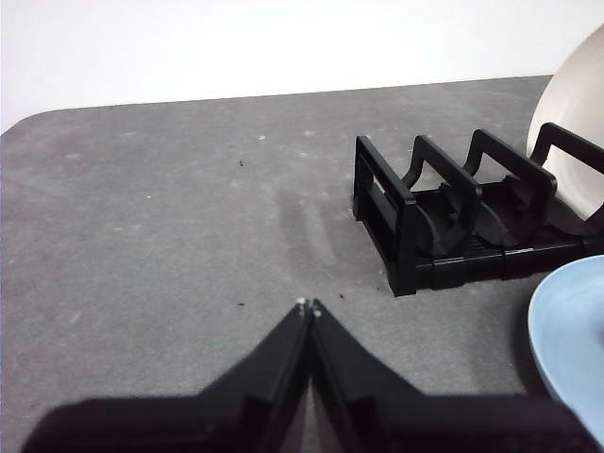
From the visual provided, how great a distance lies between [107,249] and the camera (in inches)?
14.36

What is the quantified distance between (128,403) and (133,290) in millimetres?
286

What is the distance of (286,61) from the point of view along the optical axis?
0.730 m

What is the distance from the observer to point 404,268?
0.990 ft

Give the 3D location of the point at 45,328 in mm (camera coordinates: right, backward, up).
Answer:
(-177, -289, -68)

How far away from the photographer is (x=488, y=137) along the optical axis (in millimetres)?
363

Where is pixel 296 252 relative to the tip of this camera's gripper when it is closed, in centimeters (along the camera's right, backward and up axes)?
(-1.0, -22.4, 0.6)

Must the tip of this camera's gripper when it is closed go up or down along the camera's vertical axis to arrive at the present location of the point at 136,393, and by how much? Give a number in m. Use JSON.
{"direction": "down", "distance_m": 0.068}

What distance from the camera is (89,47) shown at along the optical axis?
2.211 ft

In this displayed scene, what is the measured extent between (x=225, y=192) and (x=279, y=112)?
26.2cm

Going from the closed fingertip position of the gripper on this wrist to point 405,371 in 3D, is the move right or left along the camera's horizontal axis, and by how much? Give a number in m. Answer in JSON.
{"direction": "right", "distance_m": 0.057}

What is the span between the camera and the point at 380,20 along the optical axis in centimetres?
71.9

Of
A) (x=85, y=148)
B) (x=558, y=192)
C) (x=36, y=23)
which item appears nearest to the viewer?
(x=558, y=192)

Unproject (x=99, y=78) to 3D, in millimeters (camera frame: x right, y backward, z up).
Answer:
(-340, -699, 241)

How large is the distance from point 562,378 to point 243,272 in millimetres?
222

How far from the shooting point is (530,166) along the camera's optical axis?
309 mm

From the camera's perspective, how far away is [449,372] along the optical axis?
0.255 meters

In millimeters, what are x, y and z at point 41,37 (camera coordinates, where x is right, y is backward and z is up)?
(-409, -657, 291)

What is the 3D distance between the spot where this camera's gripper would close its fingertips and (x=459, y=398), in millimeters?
78

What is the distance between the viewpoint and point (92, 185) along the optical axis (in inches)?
18.37

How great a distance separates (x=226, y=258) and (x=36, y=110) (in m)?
0.567

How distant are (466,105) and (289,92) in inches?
11.71

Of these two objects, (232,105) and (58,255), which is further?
(232,105)

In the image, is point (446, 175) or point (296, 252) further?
point (296, 252)

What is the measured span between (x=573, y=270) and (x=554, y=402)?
0.913 feet

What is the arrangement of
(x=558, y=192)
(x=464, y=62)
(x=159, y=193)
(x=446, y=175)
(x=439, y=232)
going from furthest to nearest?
(x=464, y=62) > (x=159, y=193) > (x=558, y=192) > (x=439, y=232) > (x=446, y=175)

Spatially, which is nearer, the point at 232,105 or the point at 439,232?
the point at 439,232
